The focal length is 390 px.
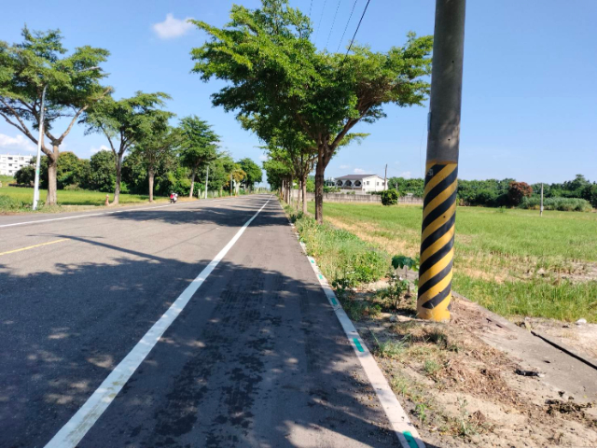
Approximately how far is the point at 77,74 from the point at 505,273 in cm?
2494

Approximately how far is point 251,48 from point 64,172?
266 ft

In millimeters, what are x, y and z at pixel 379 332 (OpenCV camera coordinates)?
(993, 1337, 4746)

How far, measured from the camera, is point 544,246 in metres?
15.4

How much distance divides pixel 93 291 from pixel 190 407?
373 centimetres

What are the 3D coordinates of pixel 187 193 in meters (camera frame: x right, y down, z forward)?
(-19.94, -5.42, 69.00)

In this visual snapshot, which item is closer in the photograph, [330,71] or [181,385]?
[181,385]

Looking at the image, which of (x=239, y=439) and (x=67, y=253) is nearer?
(x=239, y=439)

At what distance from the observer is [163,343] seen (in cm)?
407

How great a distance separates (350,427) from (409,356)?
1.50 m

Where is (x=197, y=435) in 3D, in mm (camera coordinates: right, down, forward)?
(-686, 1432, 2615)

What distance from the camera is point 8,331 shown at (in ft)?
13.7

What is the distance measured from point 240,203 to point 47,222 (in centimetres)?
3503

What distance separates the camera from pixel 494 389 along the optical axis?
3.42 meters

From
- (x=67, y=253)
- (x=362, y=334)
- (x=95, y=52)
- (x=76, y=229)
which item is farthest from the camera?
(x=95, y=52)

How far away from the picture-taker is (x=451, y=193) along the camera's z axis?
4965 mm

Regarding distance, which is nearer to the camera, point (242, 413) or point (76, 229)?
point (242, 413)

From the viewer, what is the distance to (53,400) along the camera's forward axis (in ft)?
9.62

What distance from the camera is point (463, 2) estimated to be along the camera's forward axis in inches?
192

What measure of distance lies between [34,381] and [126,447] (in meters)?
1.33

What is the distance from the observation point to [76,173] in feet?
255

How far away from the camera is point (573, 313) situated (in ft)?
20.1

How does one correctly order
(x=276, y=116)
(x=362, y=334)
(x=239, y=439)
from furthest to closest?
(x=276, y=116) > (x=362, y=334) > (x=239, y=439)
